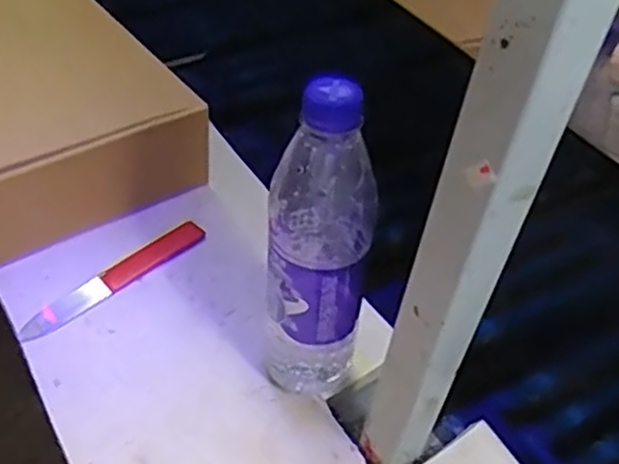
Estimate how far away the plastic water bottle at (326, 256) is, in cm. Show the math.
Endpoints: (327, 76), (317, 395)
Actual span ≈ 19.6 cm
Apparent span = sqrt((327 - 317)^2 + (395 - 76)^2) = 319 px
Focal length ≈ 720 px
Depth = focal length * actual span / apparent span = 720 * 19.6 / 319 = 44.2 cm
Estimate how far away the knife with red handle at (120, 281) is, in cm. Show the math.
Endpoints: (18, 338), (199, 227)
Actual span ≈ 16.8 cm
Apparent span = sqrt((199 - 18)^2 + (338 - 227)^2) = 212 px
Depth = focal length * actual span / apparent span = 720 * 16.8 / 212 = 57.1 cm
